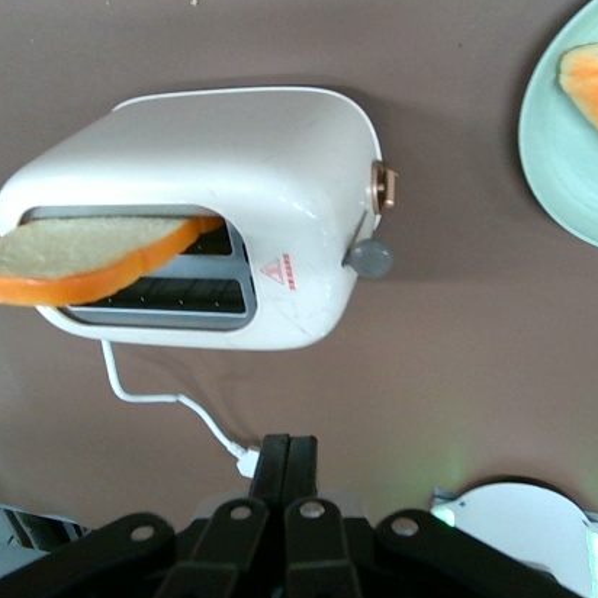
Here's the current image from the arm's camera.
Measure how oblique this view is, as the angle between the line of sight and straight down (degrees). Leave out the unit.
39

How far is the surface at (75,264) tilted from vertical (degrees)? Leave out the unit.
2

